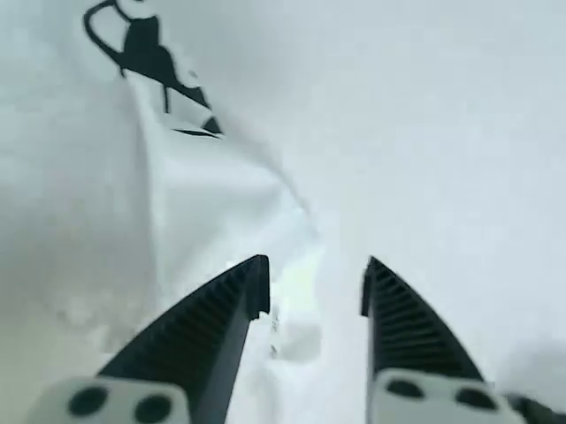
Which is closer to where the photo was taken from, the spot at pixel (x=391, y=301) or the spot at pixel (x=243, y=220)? Going with the spot at pixel (x=391, y=301).
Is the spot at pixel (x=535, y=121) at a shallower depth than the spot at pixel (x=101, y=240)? Nope.
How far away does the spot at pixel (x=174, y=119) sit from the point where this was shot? Depth: 21.0 centimetres.
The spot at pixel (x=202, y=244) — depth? The depth is 21.4 centimetres.
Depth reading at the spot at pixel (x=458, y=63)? It's 23.2 centimetres away.
